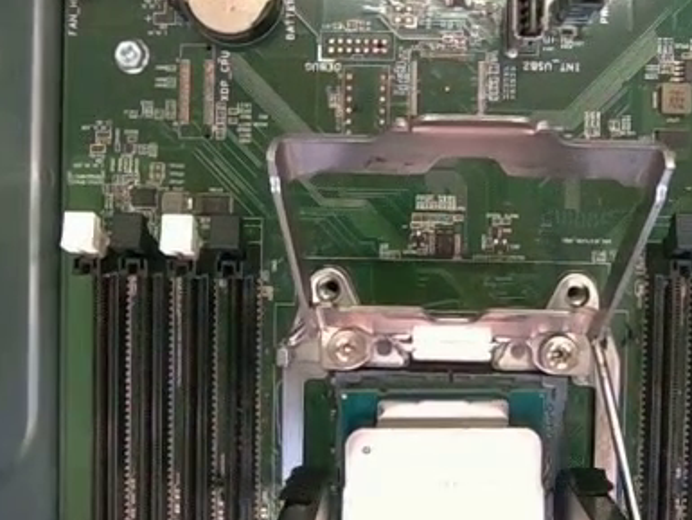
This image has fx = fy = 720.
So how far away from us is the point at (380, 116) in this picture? Looks like 0.160 metres.
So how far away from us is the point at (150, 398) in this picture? Looks like 0.168 metres.
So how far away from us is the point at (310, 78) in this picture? Looks like 0.161 metres.
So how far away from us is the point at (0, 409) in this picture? Looks like 0.155 metres.
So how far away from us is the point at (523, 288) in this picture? Looks like 0.159 metres.
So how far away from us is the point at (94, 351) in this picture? Looks like 0.168 metres.
